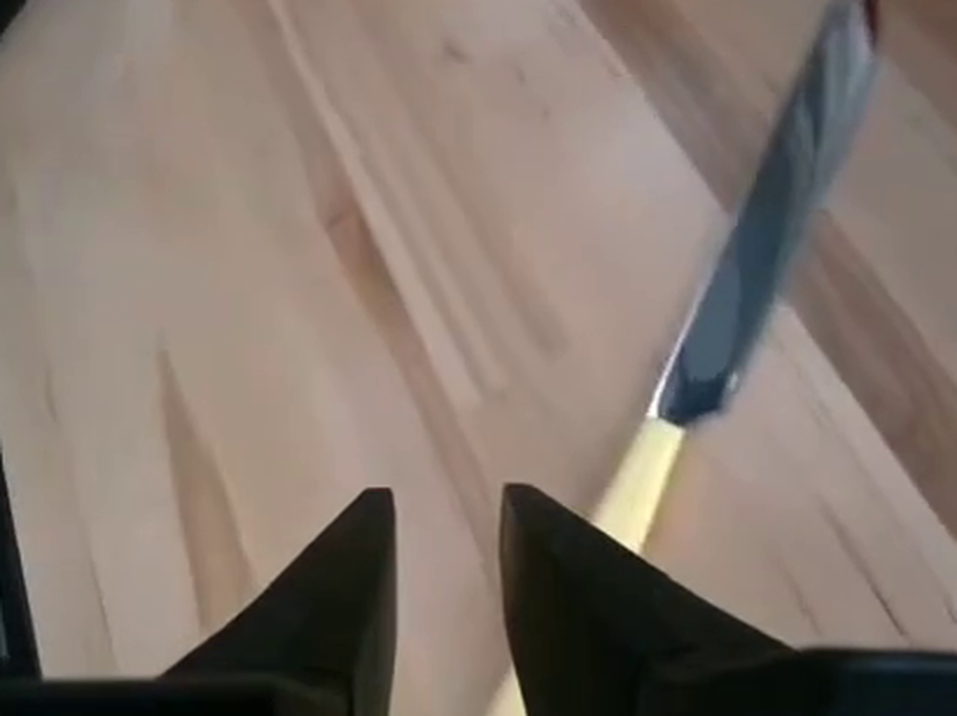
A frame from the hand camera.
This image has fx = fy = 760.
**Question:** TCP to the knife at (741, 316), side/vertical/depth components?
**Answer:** 7.6cm to the right, then 1.0cm up, then 7.6cm forward

